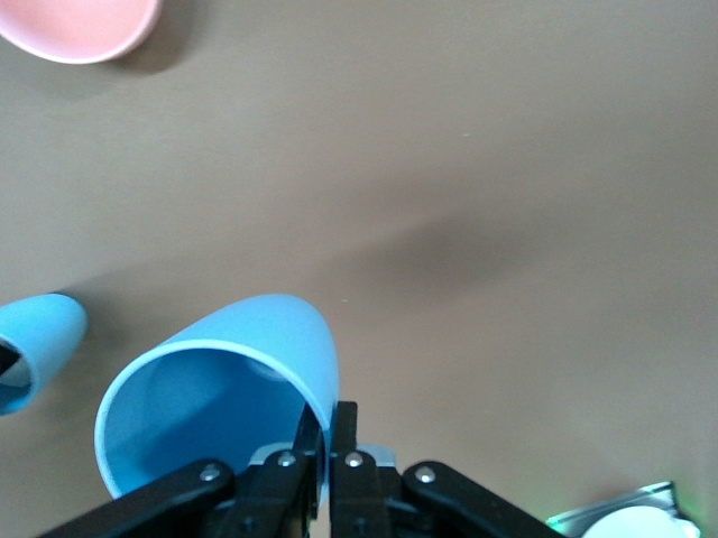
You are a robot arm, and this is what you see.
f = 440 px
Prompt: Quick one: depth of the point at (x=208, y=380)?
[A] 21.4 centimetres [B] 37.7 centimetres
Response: A

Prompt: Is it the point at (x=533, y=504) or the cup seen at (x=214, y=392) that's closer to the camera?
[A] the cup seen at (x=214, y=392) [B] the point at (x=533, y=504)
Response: A

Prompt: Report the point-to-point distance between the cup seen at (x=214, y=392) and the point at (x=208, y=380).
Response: 0.7 centimetres

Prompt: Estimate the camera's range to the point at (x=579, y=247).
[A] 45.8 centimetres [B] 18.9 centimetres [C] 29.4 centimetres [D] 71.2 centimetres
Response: A

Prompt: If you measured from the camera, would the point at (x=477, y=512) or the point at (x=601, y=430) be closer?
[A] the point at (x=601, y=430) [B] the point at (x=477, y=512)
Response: B

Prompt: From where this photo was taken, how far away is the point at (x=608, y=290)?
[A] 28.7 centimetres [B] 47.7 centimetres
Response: B

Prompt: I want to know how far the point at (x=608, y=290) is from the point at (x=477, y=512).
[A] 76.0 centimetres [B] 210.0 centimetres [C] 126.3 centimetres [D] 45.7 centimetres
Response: D

